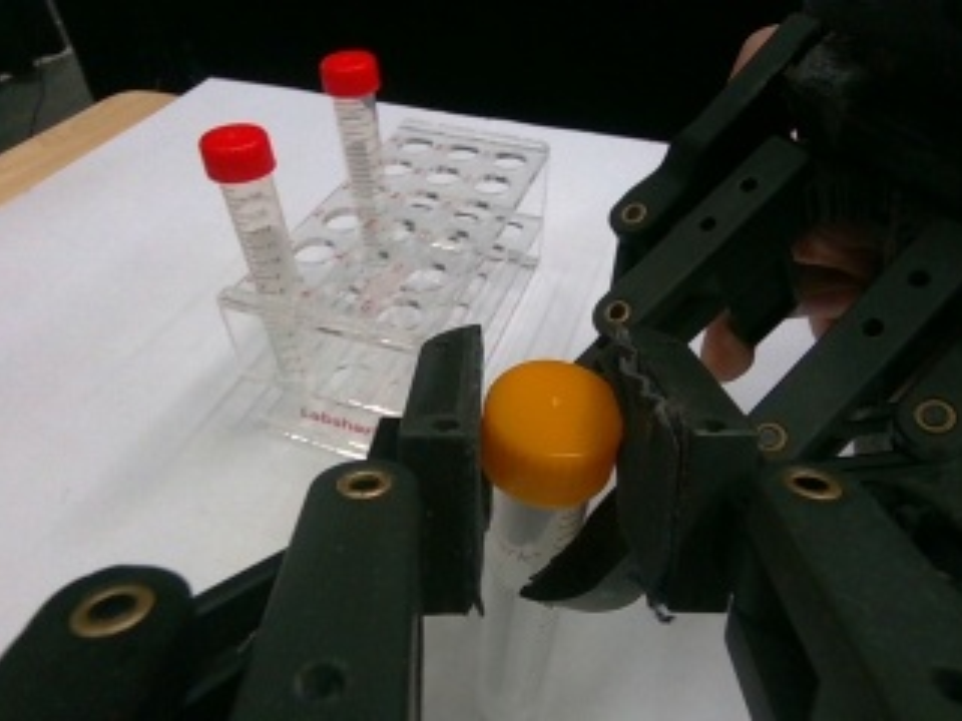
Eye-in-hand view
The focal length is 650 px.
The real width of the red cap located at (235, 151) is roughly 0.8 inches.
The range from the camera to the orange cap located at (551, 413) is 3.5 inches.
